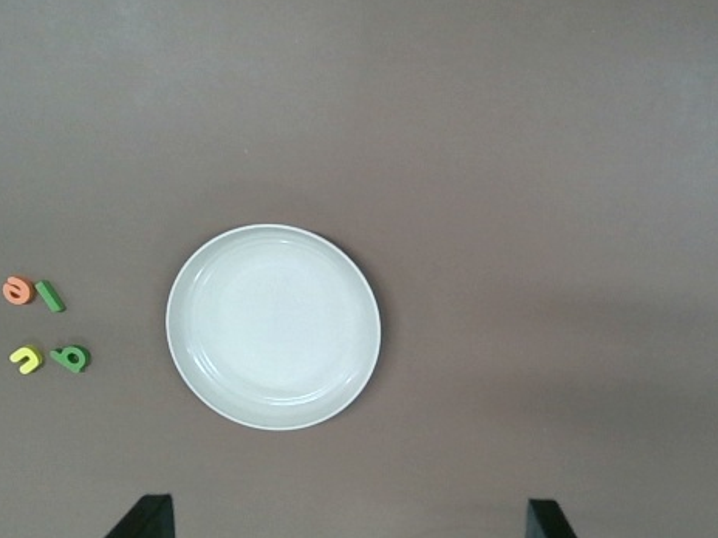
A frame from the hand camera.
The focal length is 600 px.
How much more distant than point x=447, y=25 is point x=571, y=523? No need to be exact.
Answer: 82mm
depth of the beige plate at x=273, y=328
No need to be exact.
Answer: 581mm
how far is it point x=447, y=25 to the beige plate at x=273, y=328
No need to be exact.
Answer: 317mm
